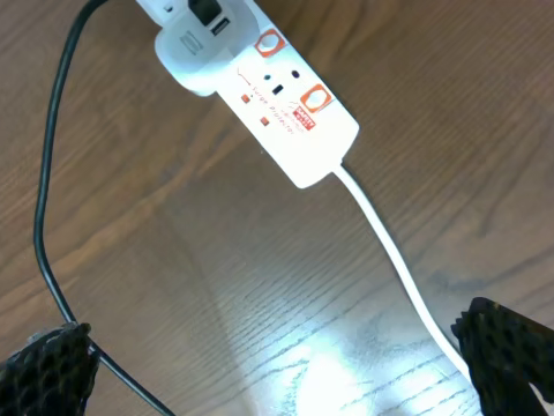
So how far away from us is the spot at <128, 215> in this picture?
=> 320 mm
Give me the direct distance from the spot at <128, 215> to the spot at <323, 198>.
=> 168 mm
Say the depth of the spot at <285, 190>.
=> 311 mm
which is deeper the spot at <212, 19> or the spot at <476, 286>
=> the spot at <476, 286>
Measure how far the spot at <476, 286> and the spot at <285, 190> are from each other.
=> 172 mm
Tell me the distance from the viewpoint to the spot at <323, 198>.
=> 309 mm
